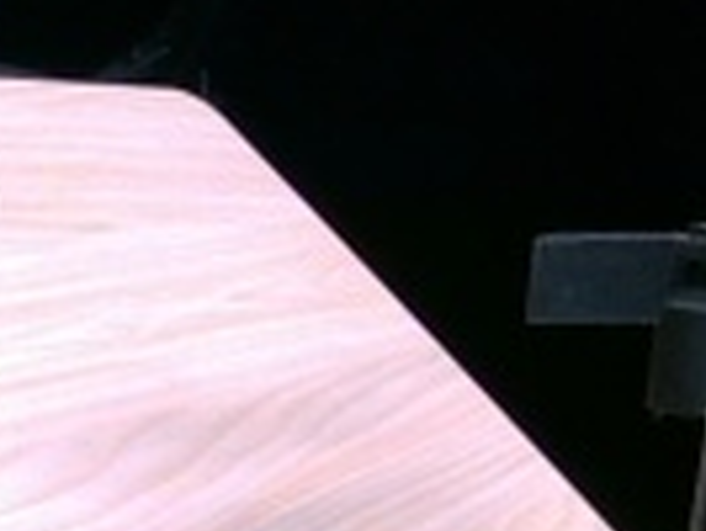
What's the straight distance from the point at (55, 353) over to the point at (692, 395)?
(A) 28 cm
(B) 39 cm
(A)
i need the depth for the point at (230, 92)
(A) 129 cm
(B) 181 cm
(B)
If you measured straight from the point at (71, 496) to the point at (485, 485) with a ruler, what would you get?
(A) 23 cm
(B) 49 cm
(A)
Estimate the camera's range to the point at (437, 400).
(A) 31 cm
(B) 16 cm
(C) 60 cm
(C)
Of the point at (692, 395) and the point at (485, 485), which lies nearer to the camera?
(A) the point at (485, 485)
(B) the point at (692, 395)
(B)
depth from camera for the point at (71, 496)
(A) 40 cm
(B) 81 cm
(A)
Camera-to-point at (23, 114) range?
(A) 34 cm
(B) 103 cm
(C) 59 cm
(D) 180 cm
(C)
